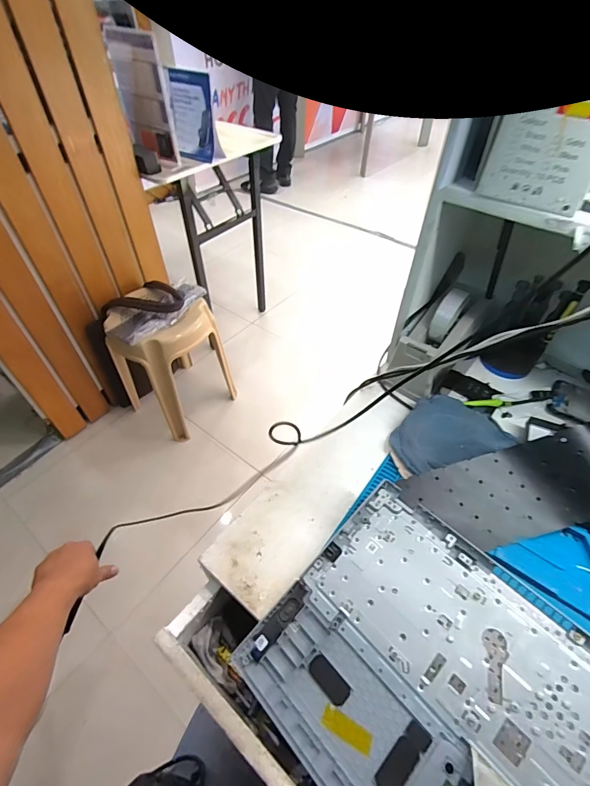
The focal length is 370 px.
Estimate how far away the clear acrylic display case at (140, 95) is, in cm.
110.4
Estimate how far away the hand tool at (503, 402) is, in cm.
54.4
